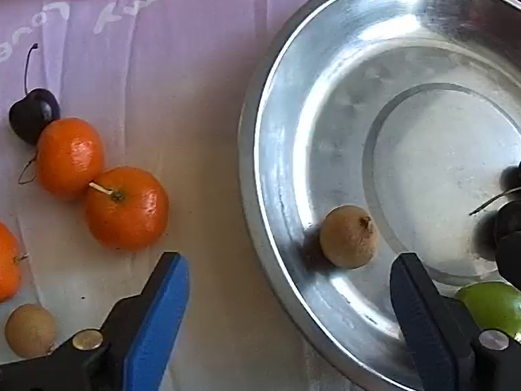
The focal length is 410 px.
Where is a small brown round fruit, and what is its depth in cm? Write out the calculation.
Position in the image: (346, 235)
Endpoints: (338, 207), (358, 267)
Size in the image = sqrt((358 - 338)^2 + (267 - 207)^2) = 63 px
Physical size: about 2.7 cm
Depth = focal length * physical size / size in the image = 410 * 2.7 / 63 = 17.6 cm
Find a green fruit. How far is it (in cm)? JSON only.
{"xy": [496, 304], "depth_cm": 15.1}
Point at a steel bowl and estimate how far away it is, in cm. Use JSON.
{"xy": [401, 97], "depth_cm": 21.7}
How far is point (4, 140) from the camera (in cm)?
17.9
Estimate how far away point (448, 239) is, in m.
0.190
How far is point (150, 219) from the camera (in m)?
0.157
